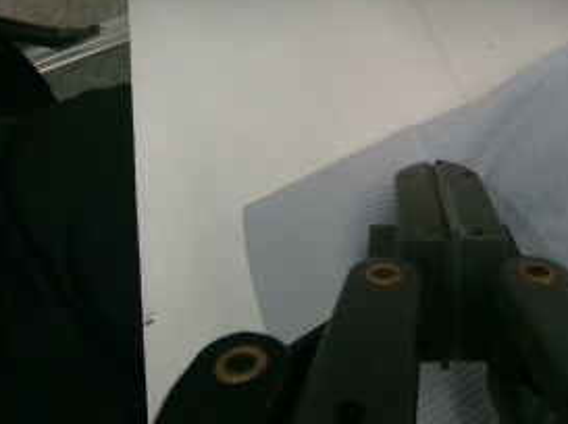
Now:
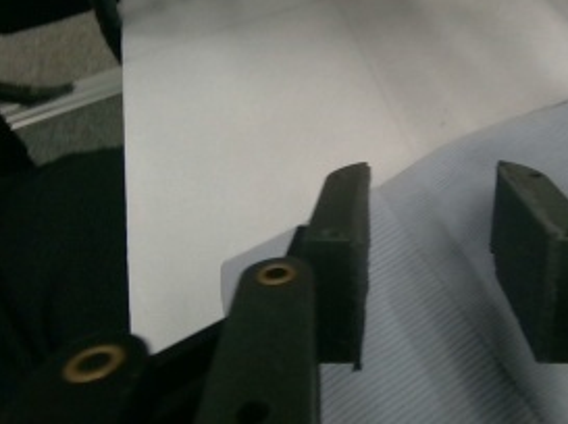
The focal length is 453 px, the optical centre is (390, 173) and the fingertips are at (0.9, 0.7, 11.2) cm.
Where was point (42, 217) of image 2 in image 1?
[61, 153]
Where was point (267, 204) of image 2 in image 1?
[289, 139]
